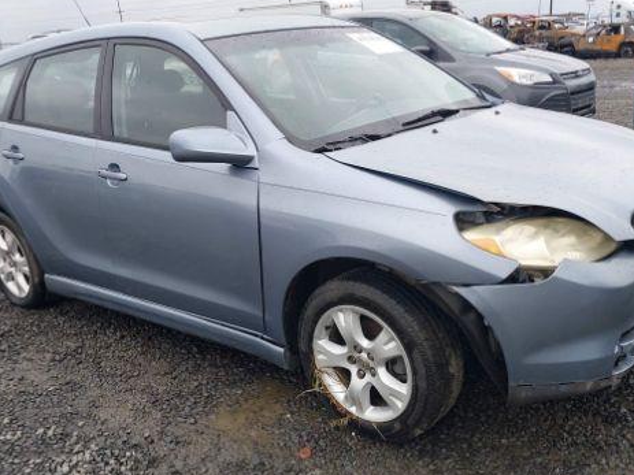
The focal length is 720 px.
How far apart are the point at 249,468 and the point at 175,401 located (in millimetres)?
717

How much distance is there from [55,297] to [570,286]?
3.51 meters

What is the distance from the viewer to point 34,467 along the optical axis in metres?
3.04

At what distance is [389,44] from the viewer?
13.9ft

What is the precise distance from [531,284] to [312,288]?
1005 mm

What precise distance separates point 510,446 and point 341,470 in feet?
2.30

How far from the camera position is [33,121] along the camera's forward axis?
426cm

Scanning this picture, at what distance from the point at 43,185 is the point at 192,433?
1.77 metres

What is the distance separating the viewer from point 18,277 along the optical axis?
15.4ft

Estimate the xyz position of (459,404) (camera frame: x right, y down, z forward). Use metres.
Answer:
(0.65, 0.76, 3.20)

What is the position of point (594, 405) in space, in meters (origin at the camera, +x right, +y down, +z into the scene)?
(1.23, 0.74, 3.10)

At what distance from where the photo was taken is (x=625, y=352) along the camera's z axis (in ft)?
8.39

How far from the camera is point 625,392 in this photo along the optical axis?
318cm

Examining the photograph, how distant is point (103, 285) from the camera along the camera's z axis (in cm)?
400

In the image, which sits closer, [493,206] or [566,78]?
[493,206]

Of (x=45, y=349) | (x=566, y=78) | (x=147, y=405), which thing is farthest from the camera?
(x=566, y=78)

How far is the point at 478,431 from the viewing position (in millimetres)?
3007

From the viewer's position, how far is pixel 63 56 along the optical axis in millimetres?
4189

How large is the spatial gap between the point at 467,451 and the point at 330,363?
669 millimetres

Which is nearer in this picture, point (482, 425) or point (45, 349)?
point (482, 425)

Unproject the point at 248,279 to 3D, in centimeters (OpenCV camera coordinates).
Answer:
(-30, 19, 318)

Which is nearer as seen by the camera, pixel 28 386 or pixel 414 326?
pixel 414 326

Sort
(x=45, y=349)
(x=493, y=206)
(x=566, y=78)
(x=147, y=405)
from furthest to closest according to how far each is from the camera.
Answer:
(x=566, y=78) → (x=45, y=349) → (x=147, y=405) → (x=493, y=206)
